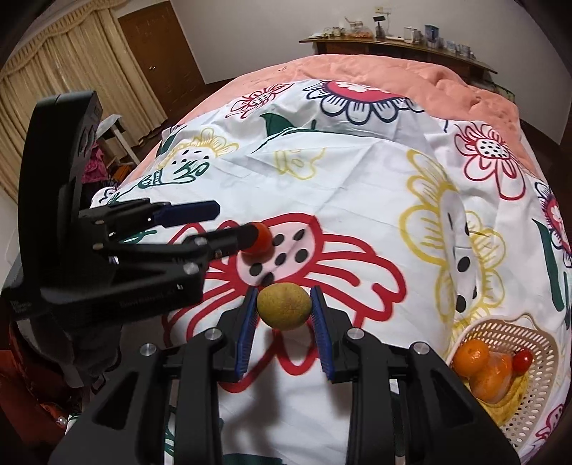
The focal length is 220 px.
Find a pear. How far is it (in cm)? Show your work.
Position in the image: (284, 305)
Edge pixels: (282, 282), (286, 331)
Apparent span = √((286 - 282)² + (331 - 282)²) = 49 px
Physical span ≈ 2.5 cm
Depth = focal length · physical span / apparent span = 220 · 2.5 / 49 = 11.2 cm
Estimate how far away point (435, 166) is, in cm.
21.0
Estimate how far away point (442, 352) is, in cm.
12.4
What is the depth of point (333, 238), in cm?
17.4
